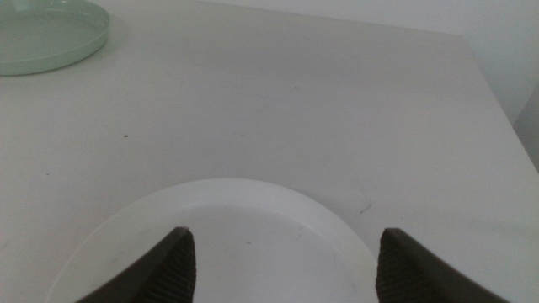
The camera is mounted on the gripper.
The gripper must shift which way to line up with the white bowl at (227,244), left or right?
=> left
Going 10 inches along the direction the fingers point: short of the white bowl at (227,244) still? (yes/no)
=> no
